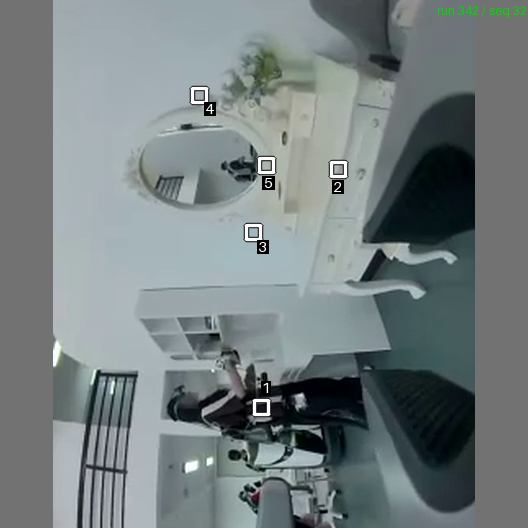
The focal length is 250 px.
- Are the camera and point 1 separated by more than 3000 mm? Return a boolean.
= False
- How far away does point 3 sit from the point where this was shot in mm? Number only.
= 1494
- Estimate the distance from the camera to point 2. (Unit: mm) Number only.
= 775
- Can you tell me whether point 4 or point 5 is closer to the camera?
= point 4
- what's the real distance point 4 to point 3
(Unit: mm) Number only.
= 782
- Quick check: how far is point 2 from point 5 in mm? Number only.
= 492
